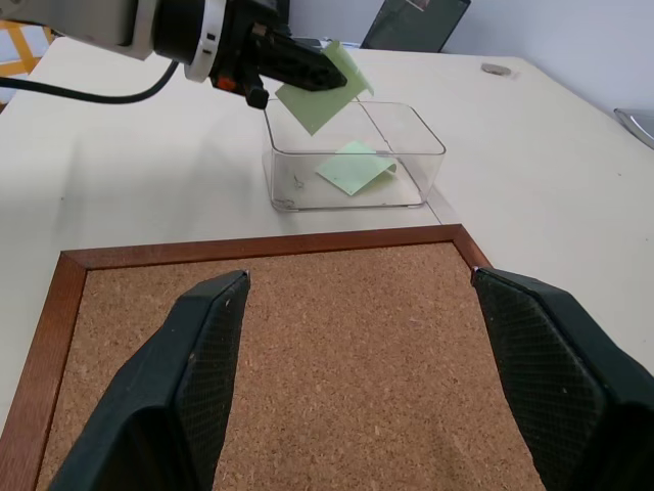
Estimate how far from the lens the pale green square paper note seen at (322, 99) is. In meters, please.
0.31
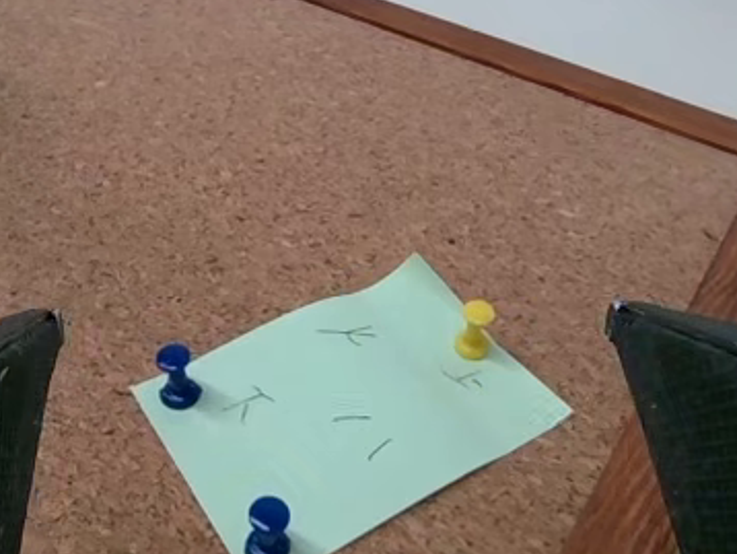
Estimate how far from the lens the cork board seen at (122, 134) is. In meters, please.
0.23
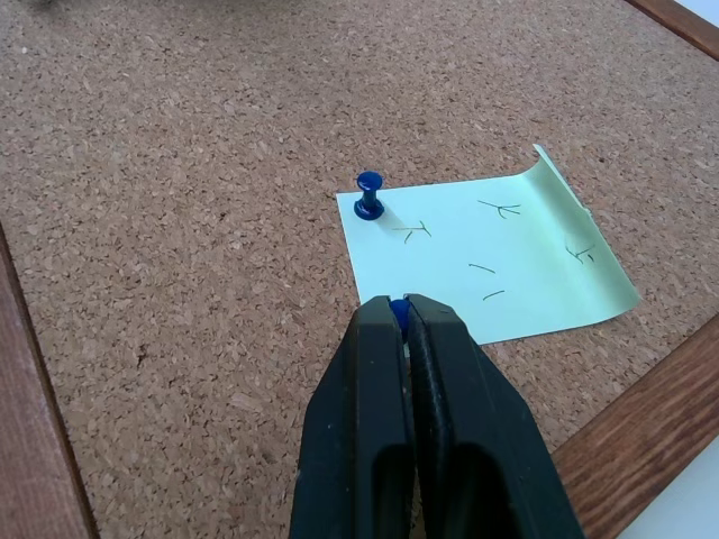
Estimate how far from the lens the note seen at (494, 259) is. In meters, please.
0.12
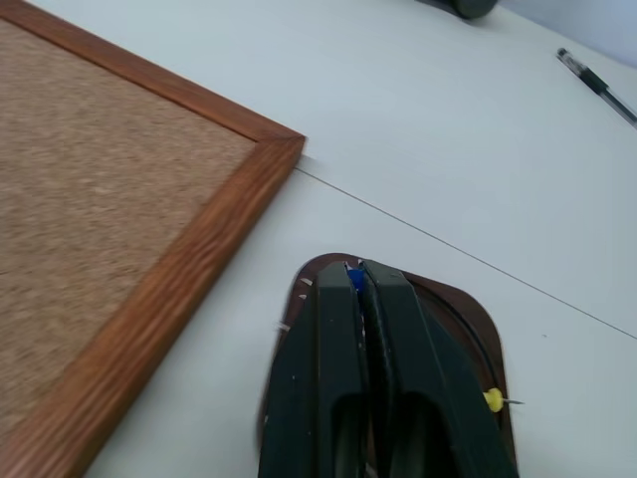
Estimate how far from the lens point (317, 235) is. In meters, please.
0.18
